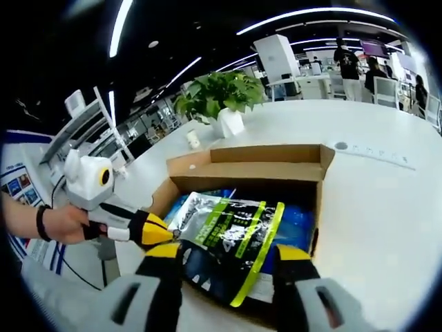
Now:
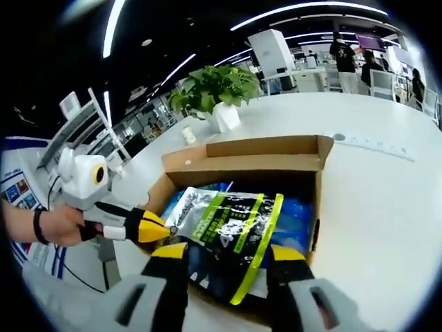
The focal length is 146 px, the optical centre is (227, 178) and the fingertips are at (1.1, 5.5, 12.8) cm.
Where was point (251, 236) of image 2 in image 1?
[252, 242]
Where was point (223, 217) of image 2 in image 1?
[226, 223]
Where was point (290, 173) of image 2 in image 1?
[292, 183]
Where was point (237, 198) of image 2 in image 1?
[239, 205]
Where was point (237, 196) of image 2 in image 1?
[240, 202]
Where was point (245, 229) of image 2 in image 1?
[247, 236]
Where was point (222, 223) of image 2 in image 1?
[224, 229]
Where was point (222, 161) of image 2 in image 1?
[225, 167]
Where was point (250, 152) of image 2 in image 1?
[253, 159]
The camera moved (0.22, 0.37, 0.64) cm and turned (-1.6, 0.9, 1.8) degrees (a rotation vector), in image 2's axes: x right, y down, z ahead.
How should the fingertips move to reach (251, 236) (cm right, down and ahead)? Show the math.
Same point in image 1: (252, 242)
Lens distortion: small
Without the rotation = (252, 242) rotated by (1.6, -0.9, -1.8) degrees = (251, 236)
Shift in x = 251 - 251 = 0 px, too small to triangulate
Depth by eye ≈ 13.7 cm
Right of the camera ≈ 2.4 cm
Down from the camera ≈ 5.9 cm
Offset = (right, down, depth) - fingertips = (2.4, 5.9, 13.7) - (1.1, 5.5, 12.8) = (1.3, 0.4, 0.9) cm
Between the fingers? maybe
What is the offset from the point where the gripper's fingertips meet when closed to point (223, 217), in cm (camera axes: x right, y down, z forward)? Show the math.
Same point in image 1: (226, 223)
Lens distortion: small
Without the rotation = (226, 223) rotated by (1.6, -0.9, -1.8) degrees = (225, 219)
Shift in x = 225 - 223 = 2 px, too small to triangulate
Depth by eye ≈ 16.6 cm
Right of the camera ≈ -0.4 cm
Down from the camera ≈ 4.6 cm
Offset = (right, down, depth) - fingertips = (-0.4, 4.6, 16.6) - (1.1, 5.5, 12.8) = (-1.5, -0.9, 3.8) cm
Between the fingers? no
